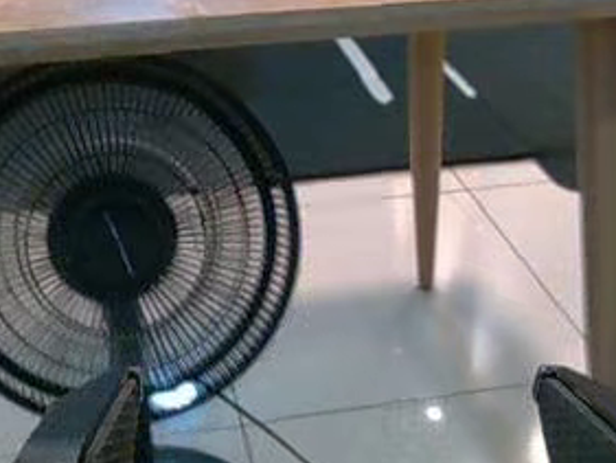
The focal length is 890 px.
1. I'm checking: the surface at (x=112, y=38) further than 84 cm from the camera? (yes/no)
No
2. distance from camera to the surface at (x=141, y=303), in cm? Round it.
72 cm
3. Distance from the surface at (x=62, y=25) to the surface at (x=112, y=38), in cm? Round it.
3 cm
